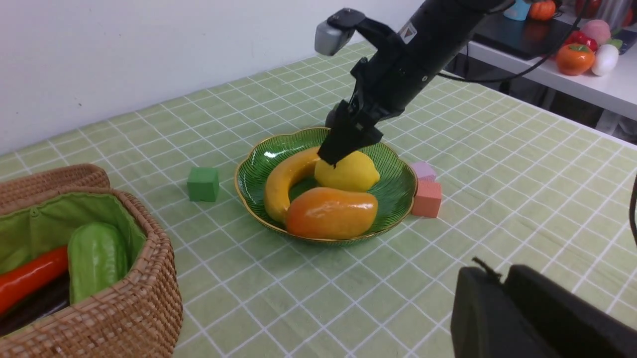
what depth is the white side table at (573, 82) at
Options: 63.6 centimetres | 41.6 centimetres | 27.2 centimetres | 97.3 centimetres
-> 97.3 centimetres
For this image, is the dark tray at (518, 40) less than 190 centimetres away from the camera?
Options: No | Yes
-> Yes
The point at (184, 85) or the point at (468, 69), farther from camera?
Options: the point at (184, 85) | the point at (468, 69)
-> the point at (468, 69)
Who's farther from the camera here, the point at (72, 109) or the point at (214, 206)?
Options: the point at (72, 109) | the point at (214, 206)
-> the point at (72, 109)
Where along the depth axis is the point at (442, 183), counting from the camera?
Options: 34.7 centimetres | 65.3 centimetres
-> 65.3 centimetres
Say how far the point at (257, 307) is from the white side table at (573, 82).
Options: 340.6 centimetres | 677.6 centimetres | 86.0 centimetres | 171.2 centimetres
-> 86.0 centimetres
